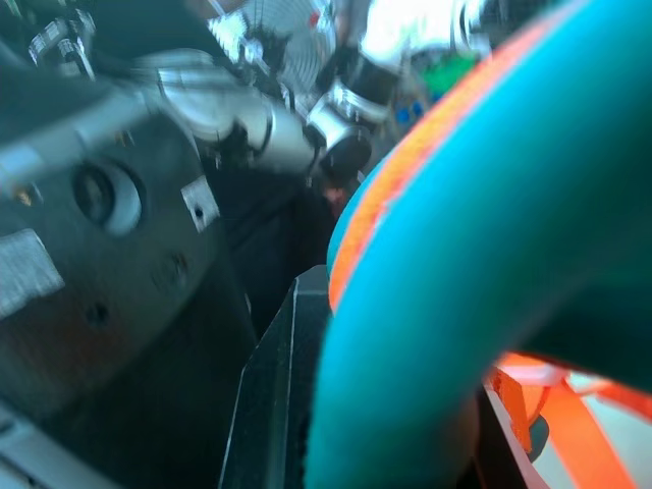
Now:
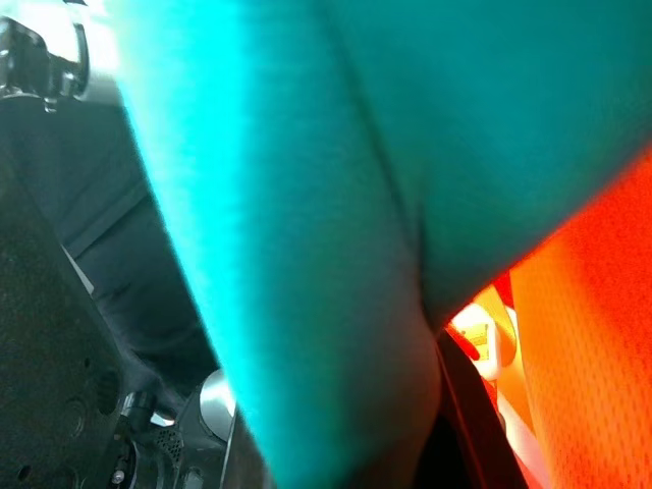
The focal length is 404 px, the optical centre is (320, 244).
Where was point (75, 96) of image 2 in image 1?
[257, 158]
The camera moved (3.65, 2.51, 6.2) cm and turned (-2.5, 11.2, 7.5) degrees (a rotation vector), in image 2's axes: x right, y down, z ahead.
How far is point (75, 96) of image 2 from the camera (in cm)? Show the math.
Same point in image 1: (257, 158)
Lens distortion: small
With the camera's turn undone = (257, 158) rotated by (2.5, -11.2, -7.5) degrees = (159, 149)
Shift in x = 159 − 75 = 84 px
Pixels from centre = 159 − 320 = -161 px
Depth = (focal length × move right − pixels from centre × move ahead) ÷ shift = (404 × 3.65 − (-161) × 6.2) ÷ 84 = (1474.6 − (-998.2)) ÷ 84 = 2472.8 ÷ 84 = 29.4 cm
